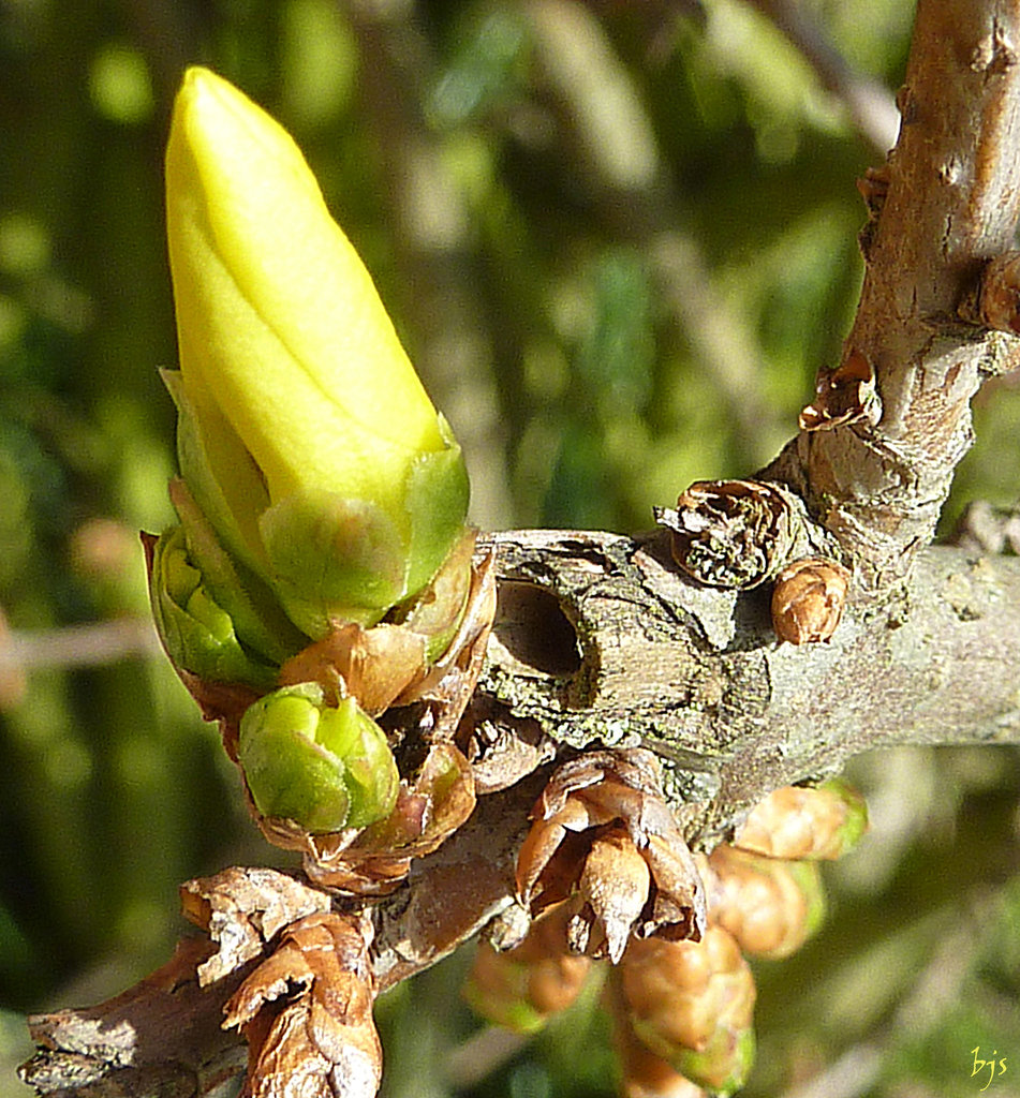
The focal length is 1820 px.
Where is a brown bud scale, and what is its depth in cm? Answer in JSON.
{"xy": [809, 601], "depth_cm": 5.1}
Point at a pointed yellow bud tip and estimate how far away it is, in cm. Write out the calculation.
Pixel: (293, 375)
Opposite edges: (192, 69), (377, 618)
Span in the image = √((377 - 192)² + (618 - 69)²) = 579 px
Real span ≈ 1.4 cm
Distance from the camera = focal length · real span / span in the image = 1820 · 1.4 / 579 = 4.4 cm
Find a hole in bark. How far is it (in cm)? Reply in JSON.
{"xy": [536, 631], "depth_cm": 5.3}
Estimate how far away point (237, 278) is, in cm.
4.3
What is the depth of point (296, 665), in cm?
4.7
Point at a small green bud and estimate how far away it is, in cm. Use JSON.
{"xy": [197, 621], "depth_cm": 4.7}
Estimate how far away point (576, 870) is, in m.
0.050
